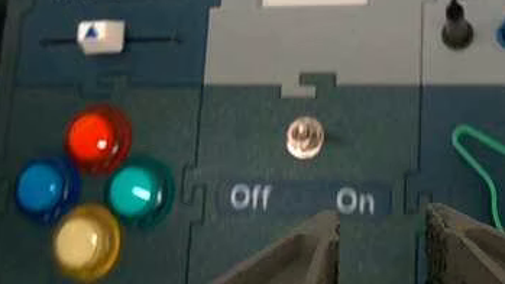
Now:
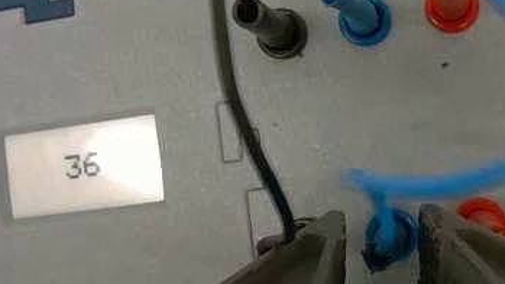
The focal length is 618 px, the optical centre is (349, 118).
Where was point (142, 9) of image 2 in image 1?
out of view
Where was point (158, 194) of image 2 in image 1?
[363, 0]
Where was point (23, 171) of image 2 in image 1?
out of view
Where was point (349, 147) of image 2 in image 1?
out of view
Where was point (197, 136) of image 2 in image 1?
out of view
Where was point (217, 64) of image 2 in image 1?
out of view
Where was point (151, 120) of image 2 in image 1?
out of view
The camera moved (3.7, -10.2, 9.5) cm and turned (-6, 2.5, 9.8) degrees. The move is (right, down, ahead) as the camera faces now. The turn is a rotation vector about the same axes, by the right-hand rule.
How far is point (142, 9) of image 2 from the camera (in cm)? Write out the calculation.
Same point in image 1: out of view, so can't triangulate
Depth ≈ 17.7 cm
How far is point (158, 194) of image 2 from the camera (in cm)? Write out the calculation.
Same point in image 1: (363, 0)
Lens distortion: small
With the camera's turn undone = (363, 0) rotated by (6, -2.5, -9.8) degrees = (310, -67)
Parallax in y = -67 - 194 = -261 px
Pixels from centre = -67 - 118 = -185 px
Depth = (focal length * move down - pixels from centre * move ahead) / parallax = (618 * (-10.2) - (-185) * 9.5) / (-261) = (-6303.6 - (-1757.5)) / (-261) = -4546.1 / (-261) = 17.4 cm
